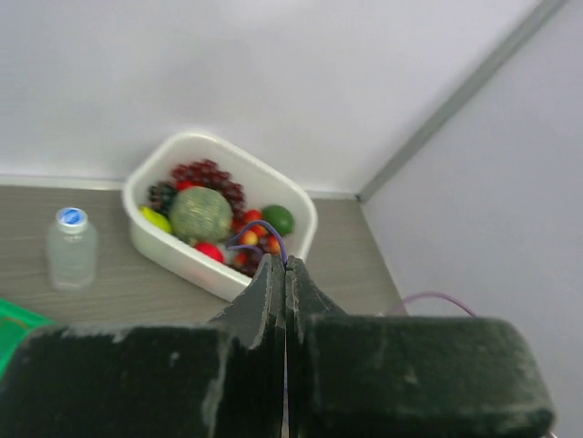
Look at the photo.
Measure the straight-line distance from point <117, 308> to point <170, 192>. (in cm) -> 24.2cm
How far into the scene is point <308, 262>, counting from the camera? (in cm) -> 88.4cm
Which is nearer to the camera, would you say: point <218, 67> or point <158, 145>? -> point <218, 67>
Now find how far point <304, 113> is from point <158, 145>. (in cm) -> 31.9cm
